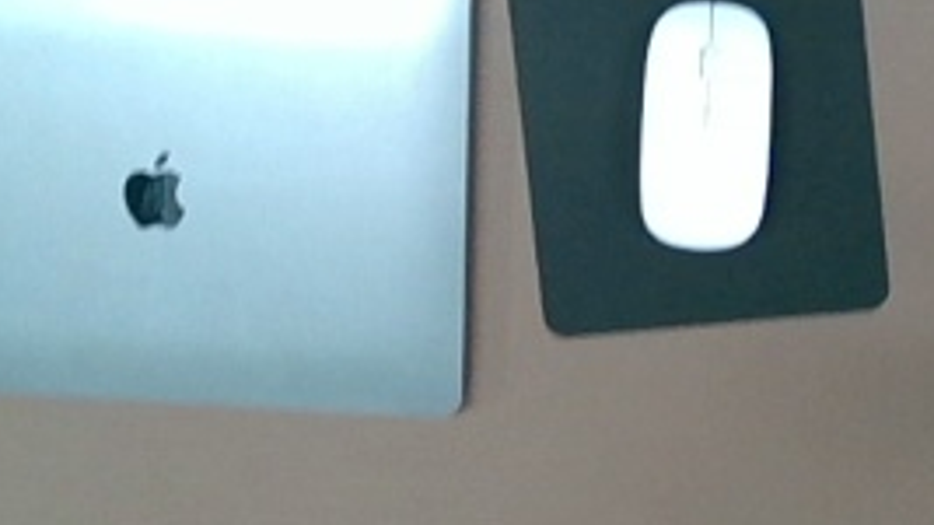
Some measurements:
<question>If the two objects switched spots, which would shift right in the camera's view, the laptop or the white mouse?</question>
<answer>The laptop.</answer>
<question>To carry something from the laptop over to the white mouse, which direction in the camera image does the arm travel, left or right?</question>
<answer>Right.</answer>
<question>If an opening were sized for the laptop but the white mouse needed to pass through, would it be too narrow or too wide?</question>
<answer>Too wide.</answer>
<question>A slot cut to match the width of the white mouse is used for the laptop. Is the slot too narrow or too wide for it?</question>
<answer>Too narrow.</answer>
